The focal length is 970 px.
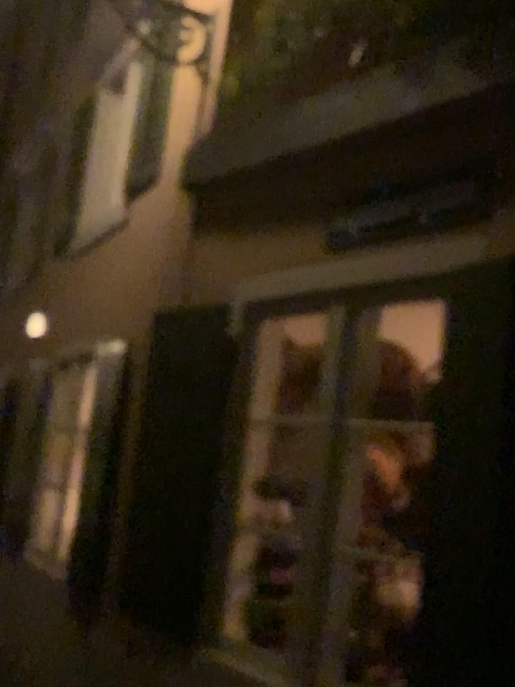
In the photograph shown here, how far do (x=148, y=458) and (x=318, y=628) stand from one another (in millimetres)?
1395

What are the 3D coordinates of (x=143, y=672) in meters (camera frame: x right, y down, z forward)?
(-0.53, 1.53, 4.57)

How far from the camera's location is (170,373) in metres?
4.74

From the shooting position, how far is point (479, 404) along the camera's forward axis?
2.94 metres

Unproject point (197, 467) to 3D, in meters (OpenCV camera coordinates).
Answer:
(-0.27, 0.56, 4.46)

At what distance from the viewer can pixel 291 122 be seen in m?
4.10

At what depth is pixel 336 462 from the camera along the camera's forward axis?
3.74 metres

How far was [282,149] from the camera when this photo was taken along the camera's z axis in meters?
4.16

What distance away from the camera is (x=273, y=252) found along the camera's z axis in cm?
431

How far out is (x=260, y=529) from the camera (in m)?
4.40

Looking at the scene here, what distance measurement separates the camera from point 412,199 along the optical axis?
3552mm

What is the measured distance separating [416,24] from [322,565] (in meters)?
2.01

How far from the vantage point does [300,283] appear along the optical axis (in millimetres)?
4094

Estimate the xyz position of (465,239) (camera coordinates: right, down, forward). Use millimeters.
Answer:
(710, -356, 3290)
